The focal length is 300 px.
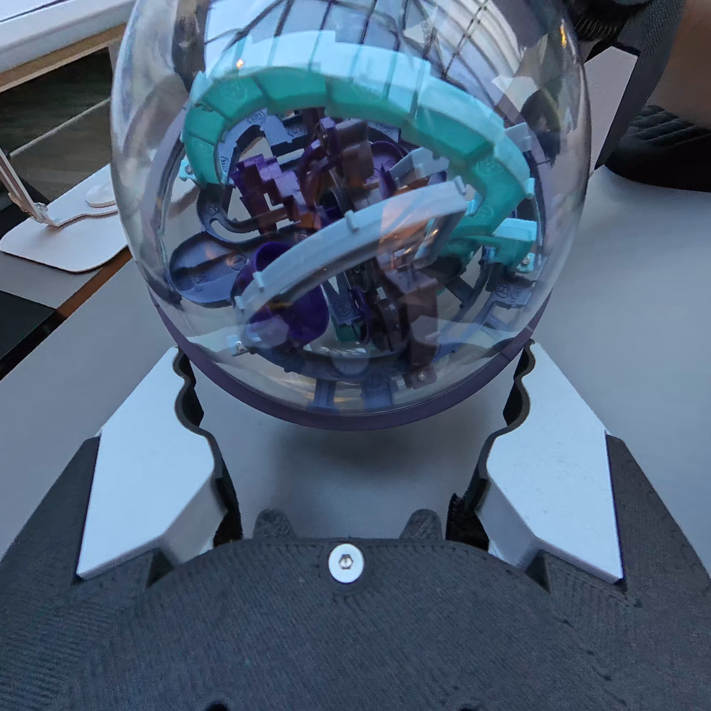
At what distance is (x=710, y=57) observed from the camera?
204 mm

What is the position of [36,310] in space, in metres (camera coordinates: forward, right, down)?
(0.261, -0.279, -0.039)

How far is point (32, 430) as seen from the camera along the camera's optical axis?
0.196 meters

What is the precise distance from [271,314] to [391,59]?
0.202 feet

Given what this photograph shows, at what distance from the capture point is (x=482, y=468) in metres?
0.070

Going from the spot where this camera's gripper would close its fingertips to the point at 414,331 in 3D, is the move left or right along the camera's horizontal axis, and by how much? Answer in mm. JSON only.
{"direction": "right", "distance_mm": 18}

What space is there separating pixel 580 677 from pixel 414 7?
120 mm

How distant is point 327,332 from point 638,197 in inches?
12.40

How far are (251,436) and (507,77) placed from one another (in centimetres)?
18.3

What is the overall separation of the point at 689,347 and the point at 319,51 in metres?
0.237

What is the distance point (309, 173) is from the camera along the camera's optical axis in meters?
0.072

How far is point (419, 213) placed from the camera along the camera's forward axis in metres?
0.065

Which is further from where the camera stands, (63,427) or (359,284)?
(63,427)

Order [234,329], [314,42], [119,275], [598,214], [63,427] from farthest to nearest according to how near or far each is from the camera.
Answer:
[119,275]
[598,214]
[63,427]
[234,329]
[314,42]

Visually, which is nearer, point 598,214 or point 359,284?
point 359,284

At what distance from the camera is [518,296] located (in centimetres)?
9.1

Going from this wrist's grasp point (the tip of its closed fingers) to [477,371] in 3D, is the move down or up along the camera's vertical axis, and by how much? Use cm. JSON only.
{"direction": "down", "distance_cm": 2.0}

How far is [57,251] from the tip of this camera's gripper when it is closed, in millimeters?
344

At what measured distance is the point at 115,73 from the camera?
7.8 cm

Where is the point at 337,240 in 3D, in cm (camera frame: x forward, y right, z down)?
(6.6, -0.4, -2.5)

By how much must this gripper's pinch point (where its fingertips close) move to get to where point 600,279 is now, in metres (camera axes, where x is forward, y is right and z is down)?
(0.054, 0.171, -0.038)

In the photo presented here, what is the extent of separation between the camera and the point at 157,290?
0.093m

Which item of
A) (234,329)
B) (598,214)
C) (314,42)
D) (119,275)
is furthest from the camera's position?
(119,275)

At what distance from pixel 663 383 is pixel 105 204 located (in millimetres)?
505

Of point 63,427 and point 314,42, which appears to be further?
point 63,427

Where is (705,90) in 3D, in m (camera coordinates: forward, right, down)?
(0.218, 0.256, -0.193)

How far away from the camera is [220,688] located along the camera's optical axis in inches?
1.51
